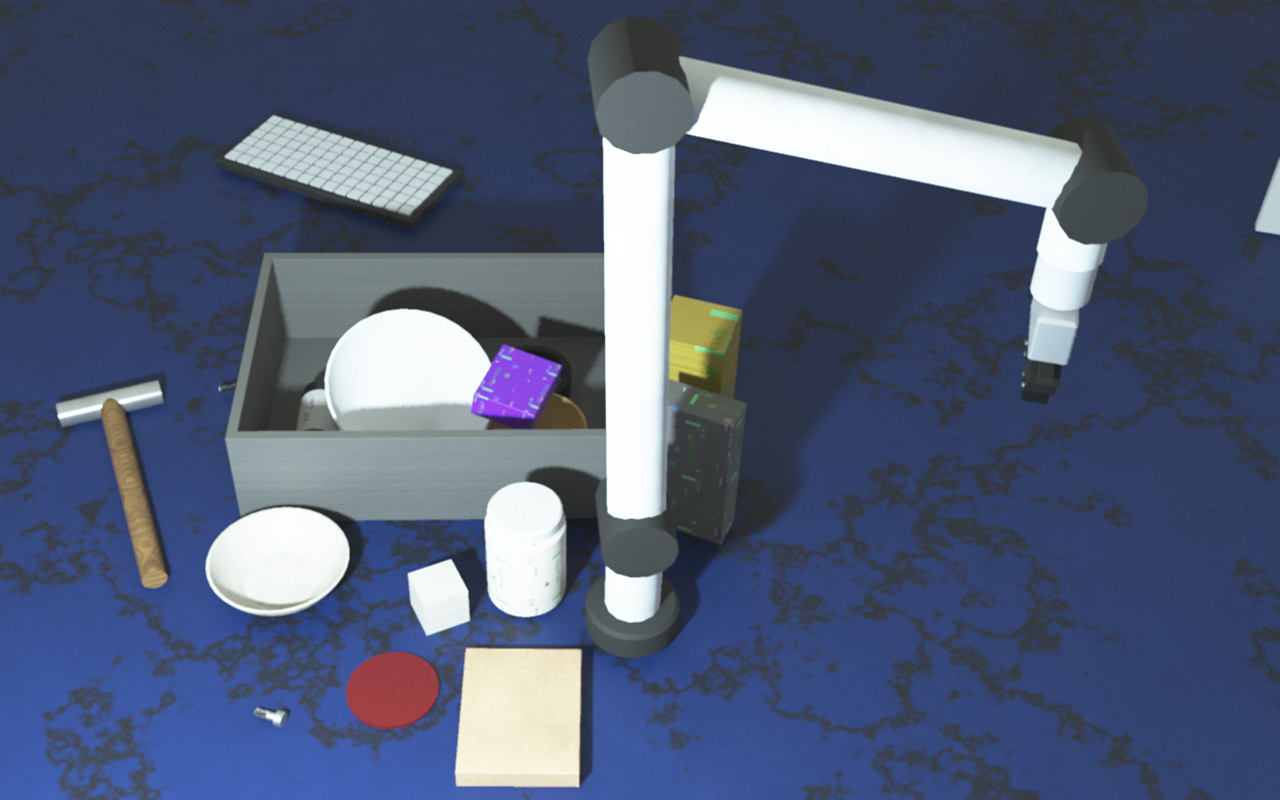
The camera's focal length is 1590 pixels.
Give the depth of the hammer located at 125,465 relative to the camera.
1.67 m
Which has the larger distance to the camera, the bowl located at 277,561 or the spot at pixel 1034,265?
the spot at pixel 1034,265
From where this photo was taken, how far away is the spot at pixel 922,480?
1.73 m
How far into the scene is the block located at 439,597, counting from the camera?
1.53 m
